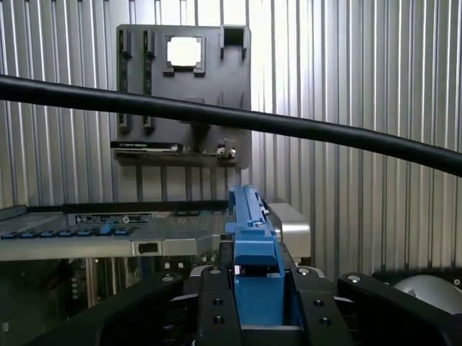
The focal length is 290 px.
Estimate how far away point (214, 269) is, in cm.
11.6
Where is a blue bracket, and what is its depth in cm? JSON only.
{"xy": [258, 267], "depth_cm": 11.5}
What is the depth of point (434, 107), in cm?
45.5
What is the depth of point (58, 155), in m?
0.44
